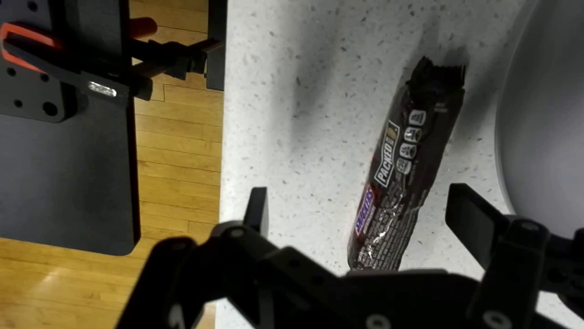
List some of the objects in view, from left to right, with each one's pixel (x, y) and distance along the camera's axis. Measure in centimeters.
- black orange clamp: [23, 46], 23.1 cm
- gray round plate: [539, 132], 18.2 cm

